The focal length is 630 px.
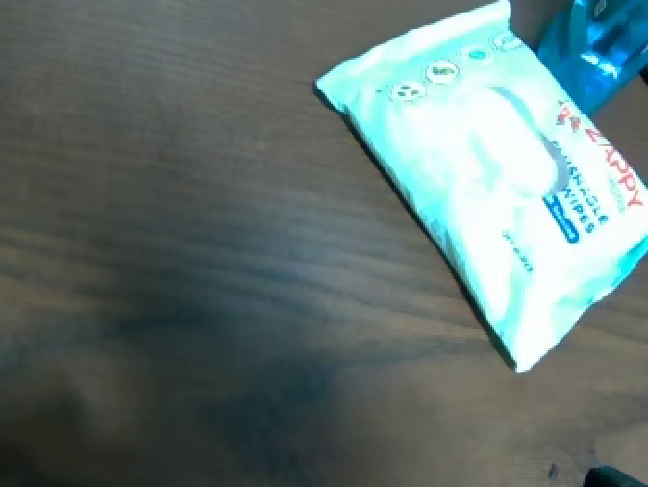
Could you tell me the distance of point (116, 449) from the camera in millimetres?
171

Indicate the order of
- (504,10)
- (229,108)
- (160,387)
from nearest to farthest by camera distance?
(160,387), (229,108), (504,10)

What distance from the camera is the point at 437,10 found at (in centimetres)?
29.2

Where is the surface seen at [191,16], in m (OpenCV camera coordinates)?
(-0.053, -0.090, 0.248)

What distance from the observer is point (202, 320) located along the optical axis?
7.69 inches

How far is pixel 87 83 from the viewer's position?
0.221m

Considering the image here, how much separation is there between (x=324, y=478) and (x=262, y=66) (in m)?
0.155

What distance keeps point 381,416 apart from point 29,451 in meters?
0.106

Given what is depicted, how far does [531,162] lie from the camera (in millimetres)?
223

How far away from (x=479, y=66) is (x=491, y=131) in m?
0.027

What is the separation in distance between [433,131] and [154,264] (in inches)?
4.21

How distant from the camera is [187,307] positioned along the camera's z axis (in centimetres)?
19.6

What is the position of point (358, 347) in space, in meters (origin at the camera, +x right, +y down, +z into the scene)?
(0.011, 0.035, 0.208)

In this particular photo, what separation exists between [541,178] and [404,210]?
0.048 metres

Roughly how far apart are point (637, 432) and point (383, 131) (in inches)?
5.47

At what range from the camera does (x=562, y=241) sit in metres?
0.217

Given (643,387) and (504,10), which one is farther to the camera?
(504,10)

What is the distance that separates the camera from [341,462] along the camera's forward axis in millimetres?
189

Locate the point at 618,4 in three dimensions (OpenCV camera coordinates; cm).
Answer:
(11.1, -9.0, 25.3)

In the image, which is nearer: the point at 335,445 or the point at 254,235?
the point at 335,445

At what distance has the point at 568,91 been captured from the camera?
0.274m

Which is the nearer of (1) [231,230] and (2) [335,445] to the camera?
(2) [335,445]

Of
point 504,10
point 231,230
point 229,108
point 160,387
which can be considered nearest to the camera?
point 160,387
